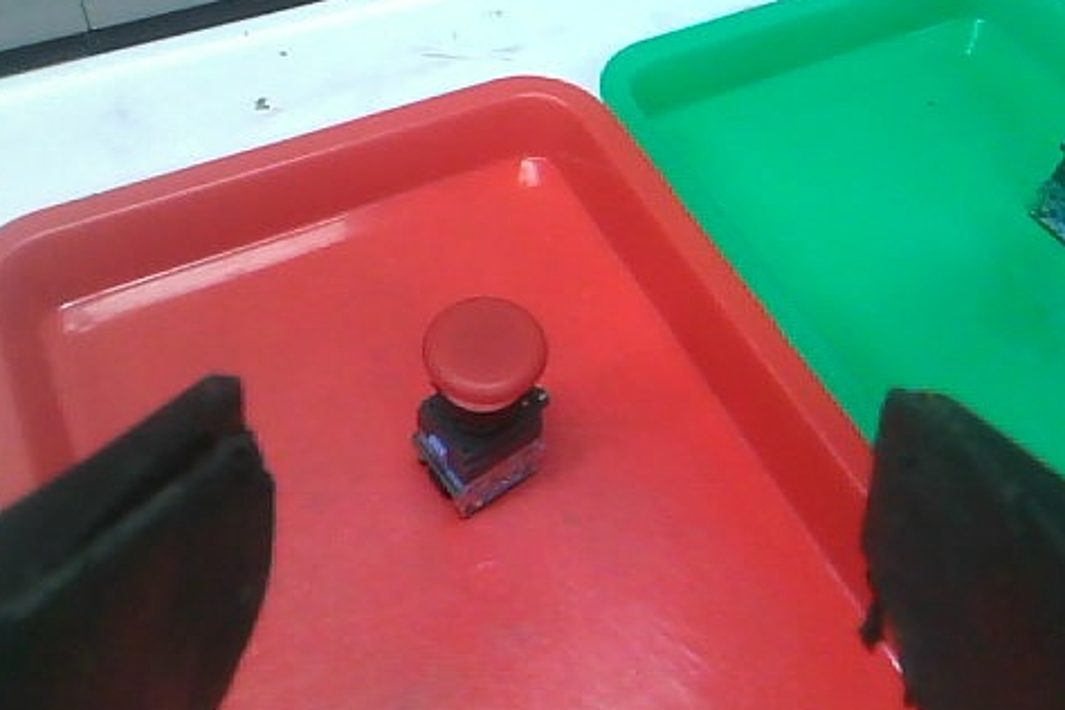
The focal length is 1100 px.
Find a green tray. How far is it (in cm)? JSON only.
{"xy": [859, 133], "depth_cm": 52.7}
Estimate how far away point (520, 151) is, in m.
0.489
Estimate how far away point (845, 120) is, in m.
0.532
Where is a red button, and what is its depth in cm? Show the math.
Pixel: (484, 349)
Edge pixels: (423, 353), (547, 353)
Size in pixels = 547 - 423 = 124 px
Actual size ~ 3.7 cm
Distance = focal length * actual size / size in pixels = 1100 * 3.7 / 124 = 32.8 cm
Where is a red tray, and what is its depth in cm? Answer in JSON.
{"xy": [634, 627], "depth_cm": 35.6}
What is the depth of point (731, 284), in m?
0.418
